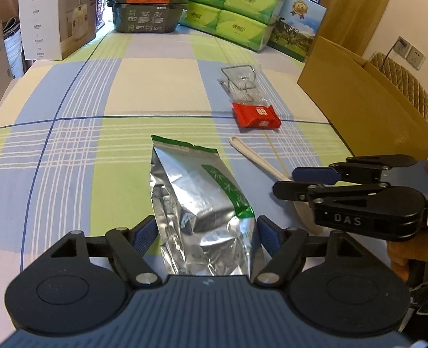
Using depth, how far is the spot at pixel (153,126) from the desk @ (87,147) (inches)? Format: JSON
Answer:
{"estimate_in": 3.3}
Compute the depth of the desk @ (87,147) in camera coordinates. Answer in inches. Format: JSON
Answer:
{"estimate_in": 7.8}
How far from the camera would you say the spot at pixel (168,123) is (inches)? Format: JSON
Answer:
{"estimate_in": 9.7}
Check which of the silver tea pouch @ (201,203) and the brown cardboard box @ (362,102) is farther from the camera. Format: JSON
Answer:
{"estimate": "brown cardboard box"}
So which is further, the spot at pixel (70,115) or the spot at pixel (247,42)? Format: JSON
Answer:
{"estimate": "spot at pixel (247,42)"}
